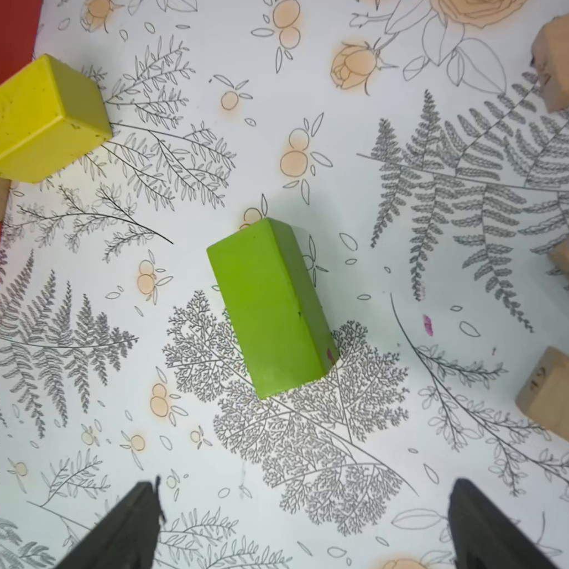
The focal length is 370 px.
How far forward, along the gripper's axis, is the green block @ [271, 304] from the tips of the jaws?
6.3 cm
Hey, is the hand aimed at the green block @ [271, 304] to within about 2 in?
yes
